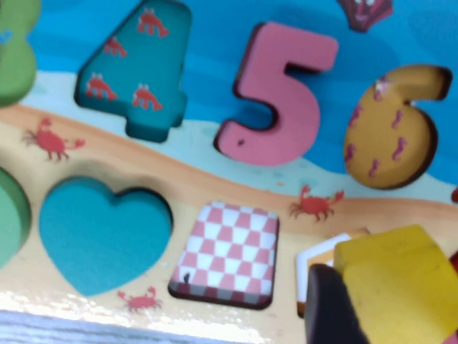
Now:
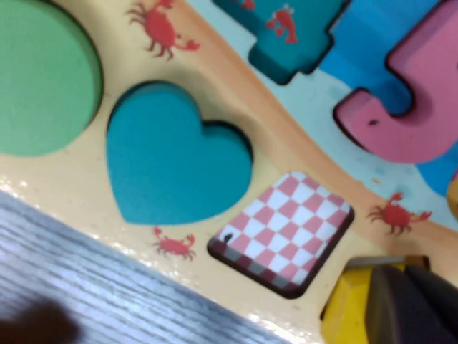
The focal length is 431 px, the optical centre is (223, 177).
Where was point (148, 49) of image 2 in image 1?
[48, 159]
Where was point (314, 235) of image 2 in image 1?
[259, 247]
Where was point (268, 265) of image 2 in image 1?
[234, 287]
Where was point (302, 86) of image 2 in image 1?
[179, 137]
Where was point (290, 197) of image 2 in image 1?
[221, 224]
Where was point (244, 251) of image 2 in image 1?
[207, 283]
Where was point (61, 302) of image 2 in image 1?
out of view
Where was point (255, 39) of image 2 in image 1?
[125, 119]
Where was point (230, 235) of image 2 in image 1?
[188, 274]
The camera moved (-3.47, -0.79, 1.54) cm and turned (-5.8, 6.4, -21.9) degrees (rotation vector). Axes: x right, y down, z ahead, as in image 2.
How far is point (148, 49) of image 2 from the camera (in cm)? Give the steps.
Same point in image 1: (48, 159)
Lens distortion: small
Without the rotation = (48, 159) rotated by (5.8, -6.4, 21.9) degrees = (16, 35)
Parallax in x = 16 − 148 = -132 px
Pixels from centre = 16 − 223 = -207 px
Depth = (focal length × move right − pixels from centre × move ahead) / parallax = (431 × (-3.47) − (-207) × 1.54) / (-132) = (-1495.57 − (-318.78)) / (-132) = -1176.79 / (-132) = 8.9 cm
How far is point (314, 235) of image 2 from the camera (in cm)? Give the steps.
Same point in image 1: (259, 247)
Lens distortion: small
Without the rotation = (259, 247) rotated by (5.8, -6.4, 21.9) degrees = (192, 203)
Parallax in x = 192 − 314 = -122 px
Pixels from centre = 192 − 223 = -31 px
Depth = (focal length × move right − pixels from centre × move ahead) / parallax = (431 × (-3.47) − (-31) × 1.54) / (-122) = (-1495.57 − (-47.74)) / (-122) = -1447.83 / (-122) = 11.9 cm
